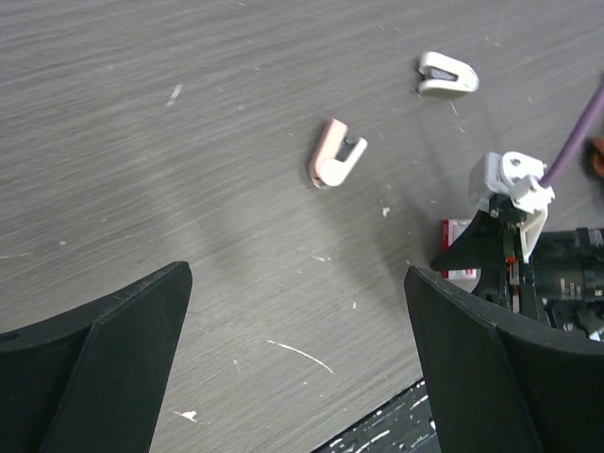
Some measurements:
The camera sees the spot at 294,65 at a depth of 372 millimetres.
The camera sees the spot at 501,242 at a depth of 291 millimetres.
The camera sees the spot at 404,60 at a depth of 412 millimetres.
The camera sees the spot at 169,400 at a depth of 331 millimetres.
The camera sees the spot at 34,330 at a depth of 78 millimetres.
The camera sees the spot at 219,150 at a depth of 347 millimetres.
